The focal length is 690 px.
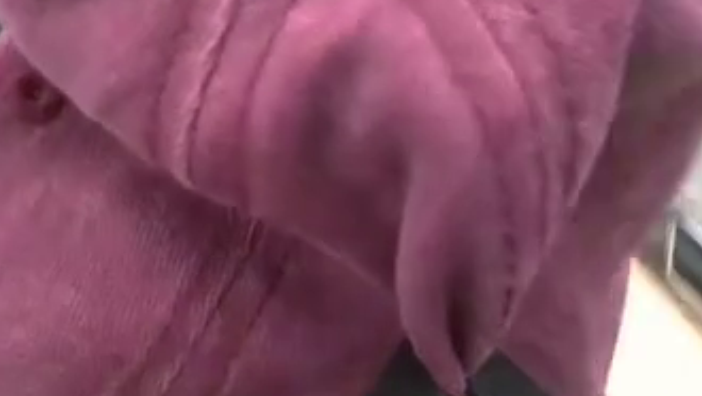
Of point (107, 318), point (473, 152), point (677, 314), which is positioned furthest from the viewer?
point (677, 314)

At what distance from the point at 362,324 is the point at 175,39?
0.05 meters

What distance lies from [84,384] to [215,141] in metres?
0.04

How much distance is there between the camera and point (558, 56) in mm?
82

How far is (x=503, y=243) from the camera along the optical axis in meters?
0.08

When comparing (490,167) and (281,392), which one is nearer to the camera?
(490,167)

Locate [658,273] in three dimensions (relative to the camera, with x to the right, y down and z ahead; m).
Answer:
(0.153, 0.037, 0.337)

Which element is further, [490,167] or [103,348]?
[103,348]

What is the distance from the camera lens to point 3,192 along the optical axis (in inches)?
4.18

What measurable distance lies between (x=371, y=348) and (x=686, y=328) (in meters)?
0.27

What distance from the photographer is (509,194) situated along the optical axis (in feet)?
0.26

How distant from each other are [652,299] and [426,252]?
289 millimetres

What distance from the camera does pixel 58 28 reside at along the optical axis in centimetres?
9.8

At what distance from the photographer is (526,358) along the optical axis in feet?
0.31

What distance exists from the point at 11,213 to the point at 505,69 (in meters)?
0.07

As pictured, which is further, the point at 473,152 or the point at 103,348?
the point at 103,348

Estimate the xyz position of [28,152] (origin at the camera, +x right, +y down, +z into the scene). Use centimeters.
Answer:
(-4.8, -0.7, 10.6)

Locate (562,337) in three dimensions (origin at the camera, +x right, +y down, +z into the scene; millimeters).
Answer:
(30, 20, 97)

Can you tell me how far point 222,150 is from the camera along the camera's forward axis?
94 millimetres

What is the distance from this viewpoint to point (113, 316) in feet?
0.33

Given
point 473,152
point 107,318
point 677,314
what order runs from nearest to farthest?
point 473,152, point 107,318, point 677,314

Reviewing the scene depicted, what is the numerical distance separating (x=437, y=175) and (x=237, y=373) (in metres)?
0.04

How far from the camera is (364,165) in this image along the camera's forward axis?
0.286 ft
